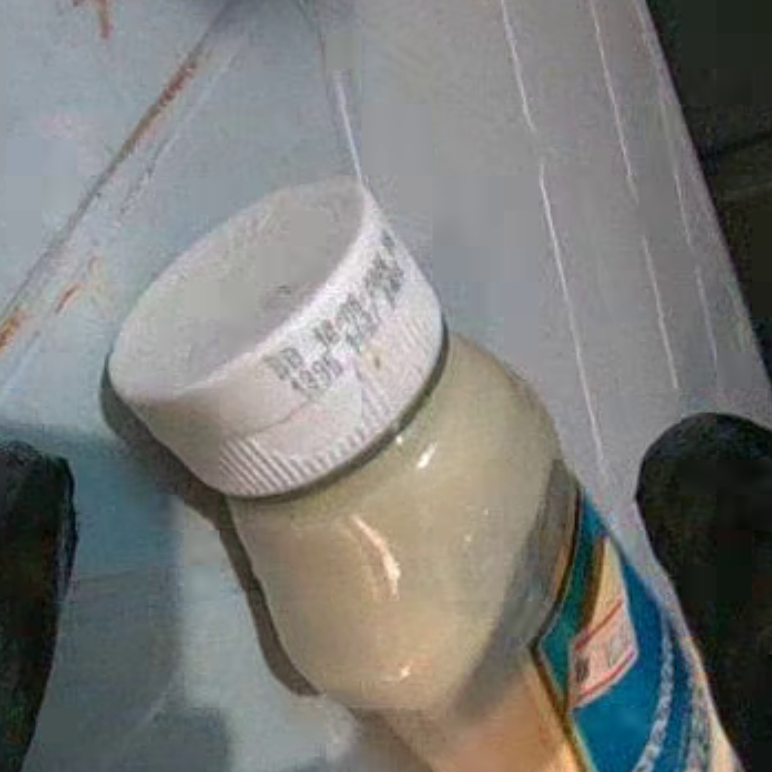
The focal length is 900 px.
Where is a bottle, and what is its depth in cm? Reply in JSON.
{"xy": [451, 588], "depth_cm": 11.6}
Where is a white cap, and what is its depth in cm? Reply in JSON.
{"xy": [282, 344], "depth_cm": 9.8}
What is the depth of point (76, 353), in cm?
11.5
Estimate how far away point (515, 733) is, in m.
0.129
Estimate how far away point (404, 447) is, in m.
0.109
